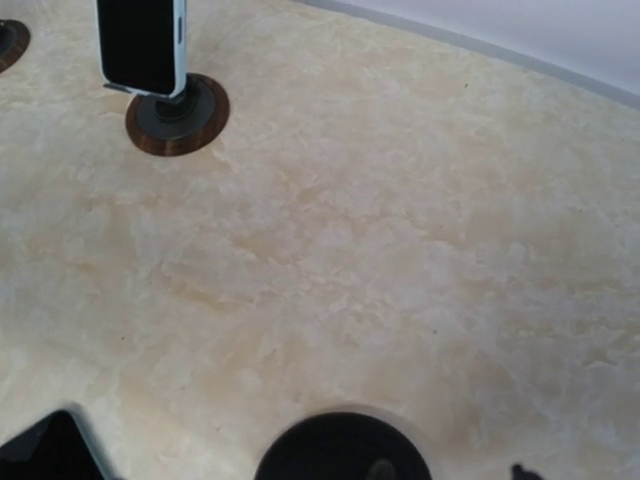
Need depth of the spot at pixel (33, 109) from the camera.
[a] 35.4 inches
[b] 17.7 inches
[b] 17.7 inches

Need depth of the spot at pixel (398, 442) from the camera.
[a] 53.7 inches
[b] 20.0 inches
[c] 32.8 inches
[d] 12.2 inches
[d] 12.2 inches

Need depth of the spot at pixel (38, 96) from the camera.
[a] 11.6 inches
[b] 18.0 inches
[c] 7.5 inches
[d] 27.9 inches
[b] 18.0 inches

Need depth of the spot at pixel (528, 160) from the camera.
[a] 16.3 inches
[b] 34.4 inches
[a] 16.3 inches

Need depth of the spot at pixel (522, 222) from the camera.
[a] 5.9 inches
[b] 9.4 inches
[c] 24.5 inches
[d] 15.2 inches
[d] 15.2 inches

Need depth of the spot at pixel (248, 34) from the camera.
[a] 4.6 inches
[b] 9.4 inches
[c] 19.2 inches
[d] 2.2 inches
[c] 19.2 inches

